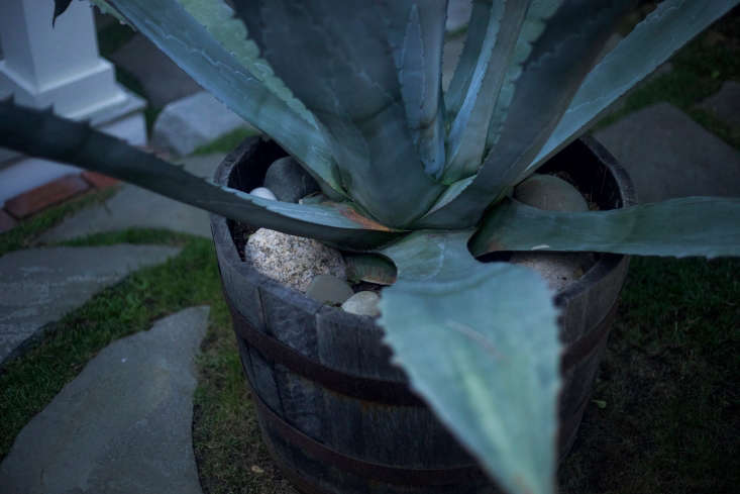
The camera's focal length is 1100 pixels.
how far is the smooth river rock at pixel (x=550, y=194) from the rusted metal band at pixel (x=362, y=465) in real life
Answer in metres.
0.5 m

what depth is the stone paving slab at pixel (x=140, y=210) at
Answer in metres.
2.4 m

